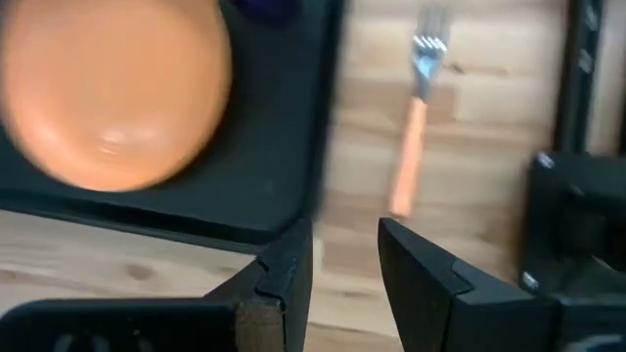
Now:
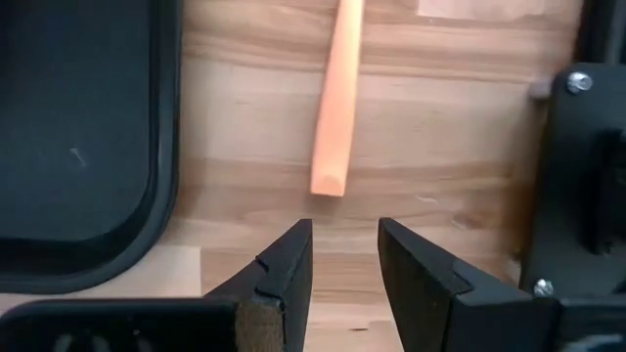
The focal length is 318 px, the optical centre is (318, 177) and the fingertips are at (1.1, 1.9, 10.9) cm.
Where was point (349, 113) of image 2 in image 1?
[412, 169]
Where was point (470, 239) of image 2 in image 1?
[485, 249]
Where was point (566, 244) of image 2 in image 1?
[544, 256]
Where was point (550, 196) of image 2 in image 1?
[534, 226]
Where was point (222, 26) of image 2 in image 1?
[344, 122]
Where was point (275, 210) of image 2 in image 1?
[368, 222]
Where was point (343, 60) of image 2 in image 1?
[410, 141]
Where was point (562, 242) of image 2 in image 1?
[540, 253]
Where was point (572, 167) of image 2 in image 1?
[544, 209]
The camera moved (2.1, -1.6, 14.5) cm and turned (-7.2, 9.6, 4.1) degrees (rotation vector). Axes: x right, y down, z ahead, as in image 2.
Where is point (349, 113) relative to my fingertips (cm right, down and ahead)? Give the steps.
Same point in image 1: (412, 169)
Lens distortion: small, but there's too little parallax to triangulate reliably
Estimated depth ≈ 16.8 cm
Right of the camera = (x - centre x) × depth / focal length = (349 - 318) × 16.8 / 318 = 1.6 cm
Down from the camera = (y - centre y) × depth / focal length = (113 - 177) × 16.8 / 318 = -3.4 cm
Offset = (right, down, depth) - fingertips = (1.6, -3.4, 16.8) - (1.1, 1.9, 10.9) = (0.5, -5.3, 5.9) cm
Between the fingers? no
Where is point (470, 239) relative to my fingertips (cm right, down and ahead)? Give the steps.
Same point in image 1: (485, 249)
Lens distortion: small
Corrected for the turn = (485, 249) rotated by (7.2, -9.6, -4.1) degrees = (423, 195)
Shift in x = 423 - 470 = -47 px
Pixels from centre = 423 - 318 = 105 px
Depth = (focal length × move right - pixels from centre × move ahead) / shift = (318 × 2.1 - 105 × 14.5) / (-47) = (667.8 - 1522.5) / (-47) = -854.7 / (-47) = 18.2 cm
Right of the camera ≈ 8.8 cm
Down from the camera ≈ 3.5 cm
Offset = (right, down, depth) - fingertips = (8.8, 3.5, 18.2) - (1.1, 1.9, 10.9) = (7.7, 1.6, 7.3) cm
Between the fingers? no
